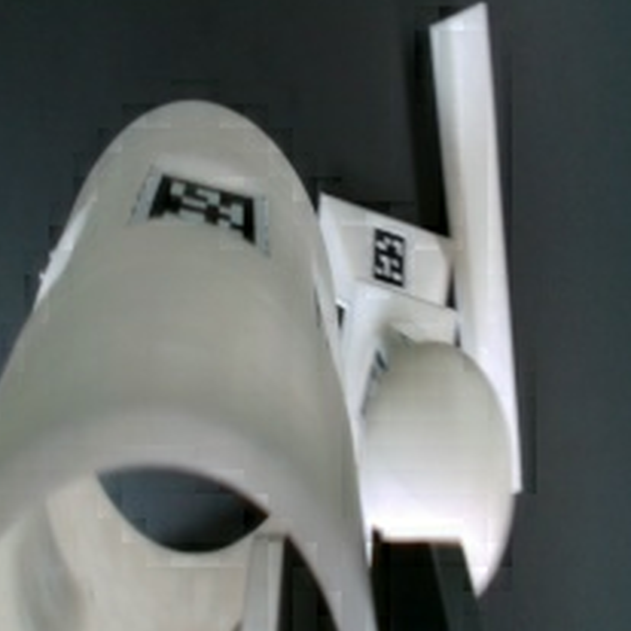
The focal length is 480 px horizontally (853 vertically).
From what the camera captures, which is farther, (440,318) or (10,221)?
(10,221)

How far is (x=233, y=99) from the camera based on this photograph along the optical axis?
0.284 meters

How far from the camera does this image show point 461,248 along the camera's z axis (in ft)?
0.940

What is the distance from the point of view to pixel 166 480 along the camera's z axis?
1.025 feet

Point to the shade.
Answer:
[184,349]

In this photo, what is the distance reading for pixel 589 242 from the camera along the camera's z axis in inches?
12.45

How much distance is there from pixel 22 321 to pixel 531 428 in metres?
0.329

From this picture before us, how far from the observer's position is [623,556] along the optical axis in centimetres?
35.3

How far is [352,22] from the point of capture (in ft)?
0.931

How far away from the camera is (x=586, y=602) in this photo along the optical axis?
35.5 centimetres

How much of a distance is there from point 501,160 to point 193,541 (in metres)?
0.242

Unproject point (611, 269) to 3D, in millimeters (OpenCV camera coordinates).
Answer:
(198, -17, 320)

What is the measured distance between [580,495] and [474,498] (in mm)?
212

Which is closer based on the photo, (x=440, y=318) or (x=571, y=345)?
(x=440, y=318)

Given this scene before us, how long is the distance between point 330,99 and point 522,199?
12.9 cm

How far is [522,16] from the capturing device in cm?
29.2

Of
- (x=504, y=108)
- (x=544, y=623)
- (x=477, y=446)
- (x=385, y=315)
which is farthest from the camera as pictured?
(x=544, y=623)

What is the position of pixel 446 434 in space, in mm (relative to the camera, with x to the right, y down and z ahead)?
(50, 25, 182)
